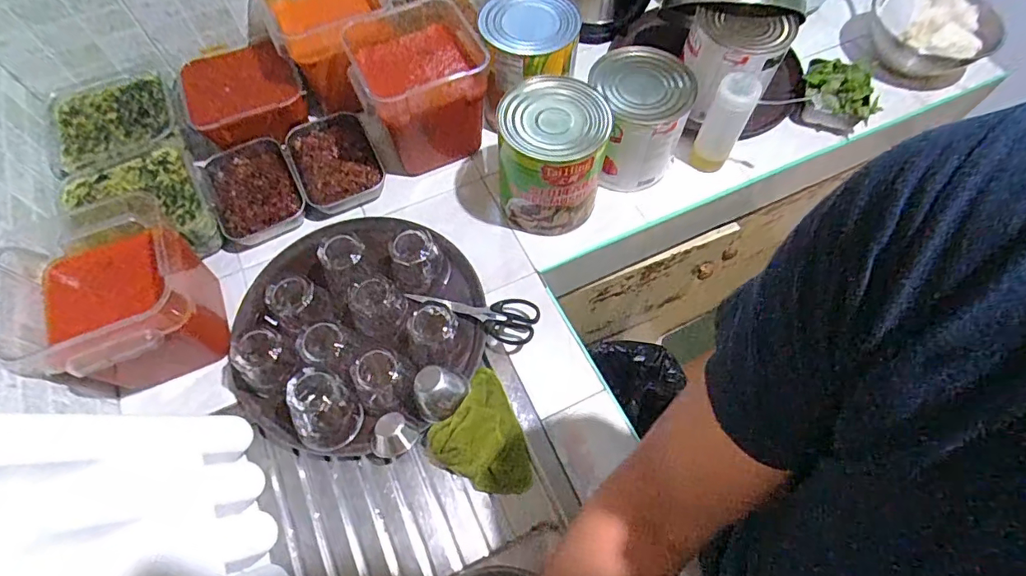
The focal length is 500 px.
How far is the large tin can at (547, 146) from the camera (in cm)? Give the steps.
Opposite edges: (552, 75), (552, 235)
Actual size ≈ 23.7 cm
Size in pixels = 235 - 75 = 160 px
Distance = focal length × actual size / size in pixels = 500 × 23.7 / 160 = 74.1 cm
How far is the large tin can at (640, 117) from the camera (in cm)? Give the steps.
Opposite edges: (640, 46), (640, 190)
Actual size ≈ 22.5 cm
Size in pixels = 190 - 46 = 144 px
Distance = focal length × actual size / size in pixels = 500 × 22.5 / 144 = 78.1 cm
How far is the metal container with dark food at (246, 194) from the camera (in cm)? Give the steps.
Opposite edges: (237, 146), (272, 239)
Actual size ≈ 15.8 cm
Size in pixels = √((272 - 237)² + (239 - 146)²) = 99 px
Distance = focal length × actual size / size in pixels = 500 × 15.8 / 99 = 79.8 cm
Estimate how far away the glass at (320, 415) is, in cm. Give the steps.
Opposite edges: (324, 371), (324, 452)
Actual size ≈ 10.2 cm
Size in pixels = 452 - 371 = 81 px
Distance = focal length × actual size / size in pixels = 500 × 10.2 / 81 = 63.0 cm
